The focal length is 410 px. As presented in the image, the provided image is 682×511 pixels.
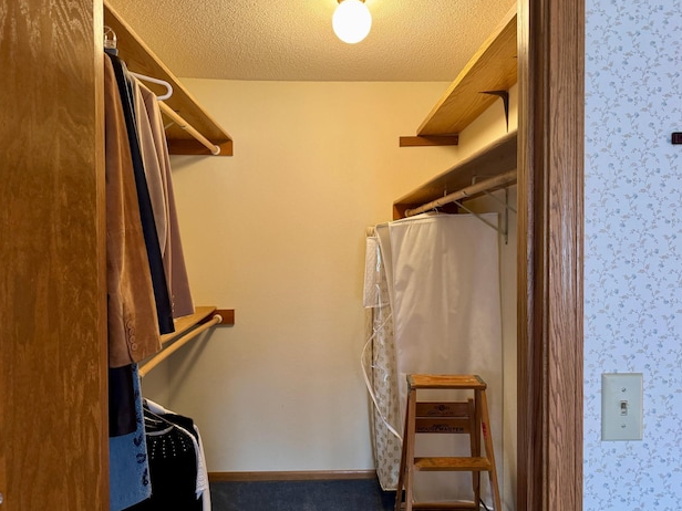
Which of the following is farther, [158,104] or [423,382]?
[423,382]

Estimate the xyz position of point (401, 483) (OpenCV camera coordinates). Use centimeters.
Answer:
(27, 103, 186)

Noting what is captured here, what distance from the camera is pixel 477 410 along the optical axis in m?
1.80

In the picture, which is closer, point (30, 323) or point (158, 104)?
point (30, 323)

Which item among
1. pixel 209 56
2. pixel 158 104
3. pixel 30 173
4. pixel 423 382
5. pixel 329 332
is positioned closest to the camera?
pixel 30 173

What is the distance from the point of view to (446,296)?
1.96 m

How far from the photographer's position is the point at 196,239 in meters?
2.52

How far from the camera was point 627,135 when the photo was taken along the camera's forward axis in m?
0.69

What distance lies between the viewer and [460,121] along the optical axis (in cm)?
230

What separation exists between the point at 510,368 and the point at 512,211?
0.71 meters

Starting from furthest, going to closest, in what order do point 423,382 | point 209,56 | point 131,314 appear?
point 209,56
point 423,382
point 131,314

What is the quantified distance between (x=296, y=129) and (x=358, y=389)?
1.65 metres

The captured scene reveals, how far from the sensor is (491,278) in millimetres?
1908

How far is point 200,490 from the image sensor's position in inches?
57.0

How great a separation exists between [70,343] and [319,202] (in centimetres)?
189

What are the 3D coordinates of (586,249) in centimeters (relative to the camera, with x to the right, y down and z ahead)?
(41, -1, 69)

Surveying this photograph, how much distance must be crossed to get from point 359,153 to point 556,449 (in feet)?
6.86

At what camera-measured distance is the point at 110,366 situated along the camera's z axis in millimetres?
893

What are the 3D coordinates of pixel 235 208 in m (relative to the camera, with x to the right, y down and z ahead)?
(-0.65, -0.29, 2.52)

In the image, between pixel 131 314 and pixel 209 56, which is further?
pixel 209 56

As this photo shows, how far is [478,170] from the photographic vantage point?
5.04ft

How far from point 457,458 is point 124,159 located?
1.67m

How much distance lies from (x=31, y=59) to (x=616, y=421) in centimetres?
113
